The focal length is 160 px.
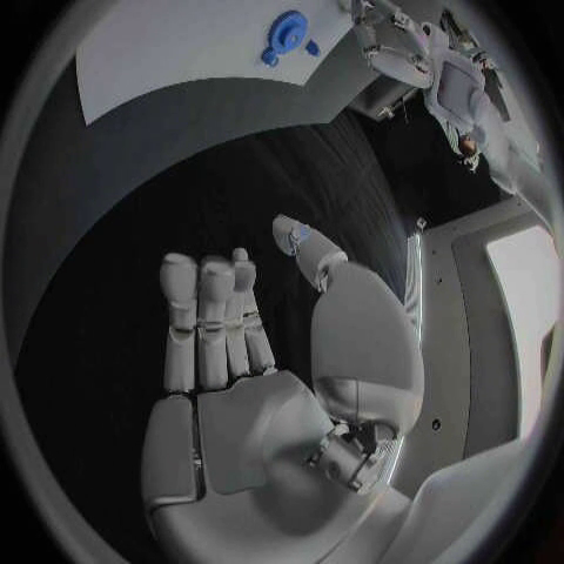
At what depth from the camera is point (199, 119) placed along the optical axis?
0.181 m

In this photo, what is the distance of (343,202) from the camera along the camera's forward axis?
121.0 centimetres

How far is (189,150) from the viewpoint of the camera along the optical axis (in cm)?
22.7

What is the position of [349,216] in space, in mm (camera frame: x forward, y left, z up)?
(1240, -619, 450)

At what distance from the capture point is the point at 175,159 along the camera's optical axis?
0.215 m

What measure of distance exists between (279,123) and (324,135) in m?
1.233

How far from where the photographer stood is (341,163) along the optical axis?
1.322m

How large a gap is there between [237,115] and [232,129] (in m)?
0.033

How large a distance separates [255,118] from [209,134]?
11.9 centimetres

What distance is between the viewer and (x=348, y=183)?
132.9 cm

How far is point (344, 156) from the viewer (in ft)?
4.604

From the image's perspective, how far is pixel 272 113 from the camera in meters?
0.301

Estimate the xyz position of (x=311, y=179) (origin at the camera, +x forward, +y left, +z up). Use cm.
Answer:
(98.8, -23.6, 56.5)

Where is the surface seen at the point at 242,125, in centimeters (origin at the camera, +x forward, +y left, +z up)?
(27.6, 7.5, 27.2)

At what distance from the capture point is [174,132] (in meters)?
0.165
